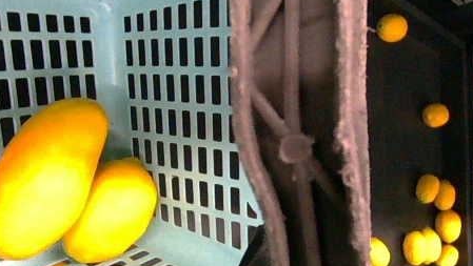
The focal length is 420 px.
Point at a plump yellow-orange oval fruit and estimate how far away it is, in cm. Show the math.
Location: (36, 190)
Endpoints: (11, 259), (71, 98)
Size in pixels = sqrt((71 - 11)**2 + (259 - 98)**2) = 172 px
Physical size ~ 10.5 cm
Depth = focal length * physical size / size in pixels = 420 * 10.5 / 172 = 25.6 cm
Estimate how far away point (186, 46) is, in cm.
27.8
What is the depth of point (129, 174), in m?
0.299
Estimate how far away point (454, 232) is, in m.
1.077
